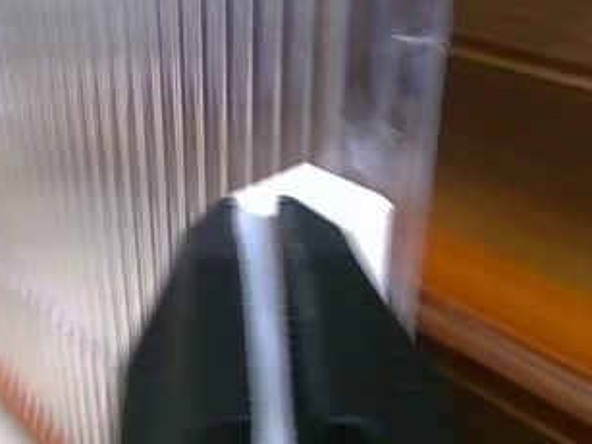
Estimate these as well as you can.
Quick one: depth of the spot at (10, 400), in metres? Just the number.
0.327
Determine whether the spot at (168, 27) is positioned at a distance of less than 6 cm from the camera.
No
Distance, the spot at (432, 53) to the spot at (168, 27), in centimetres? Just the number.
5.2
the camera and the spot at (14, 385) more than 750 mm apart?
No
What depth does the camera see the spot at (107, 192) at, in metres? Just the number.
0.177
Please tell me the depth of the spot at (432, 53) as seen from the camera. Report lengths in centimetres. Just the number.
11.5
